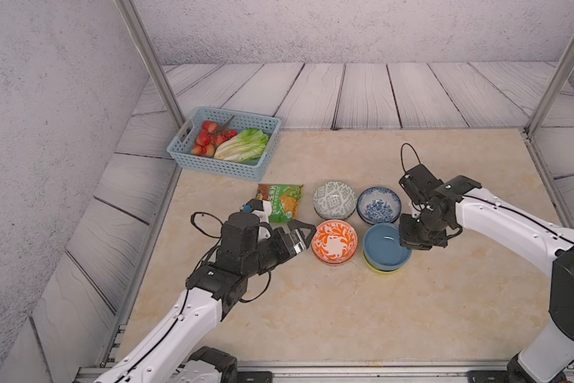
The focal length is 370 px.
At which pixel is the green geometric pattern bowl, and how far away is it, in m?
(334, 200), 1.020 m
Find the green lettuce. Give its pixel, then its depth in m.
(248, 147), 1.108 m
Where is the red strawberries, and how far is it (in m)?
(211, 135), 1.167 m
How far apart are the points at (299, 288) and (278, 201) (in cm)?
23.7
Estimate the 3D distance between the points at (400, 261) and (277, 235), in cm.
30.8
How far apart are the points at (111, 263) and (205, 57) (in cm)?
59.3
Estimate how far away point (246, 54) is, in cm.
105.9
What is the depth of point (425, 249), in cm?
78.9
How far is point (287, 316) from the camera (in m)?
0.853
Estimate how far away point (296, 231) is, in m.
0.732
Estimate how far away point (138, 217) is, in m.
0.995
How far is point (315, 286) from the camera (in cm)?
89.3
